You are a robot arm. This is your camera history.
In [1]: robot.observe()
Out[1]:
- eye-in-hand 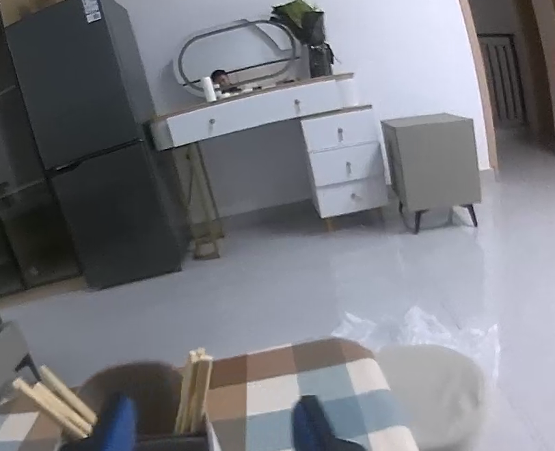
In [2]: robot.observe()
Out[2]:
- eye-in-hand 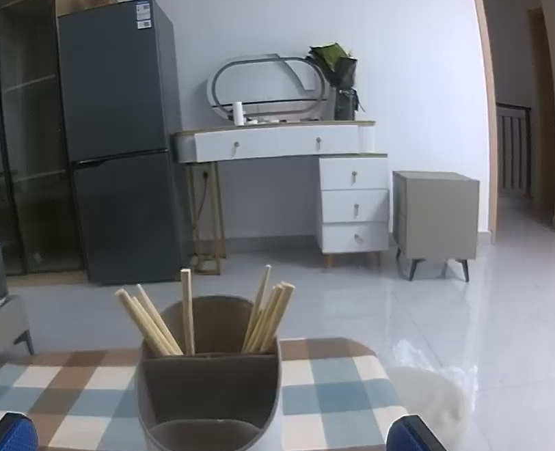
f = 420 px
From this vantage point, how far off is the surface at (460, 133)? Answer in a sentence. I'd say 2.36 metres.
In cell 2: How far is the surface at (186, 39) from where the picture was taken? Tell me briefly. Estimated at 2.23 metres.
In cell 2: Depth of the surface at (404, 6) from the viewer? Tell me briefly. Estimated at 2.21 metres.
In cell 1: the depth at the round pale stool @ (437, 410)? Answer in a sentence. It's about 0.59 metres away.
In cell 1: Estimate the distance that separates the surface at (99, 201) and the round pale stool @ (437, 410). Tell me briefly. roughly 1.66 metres
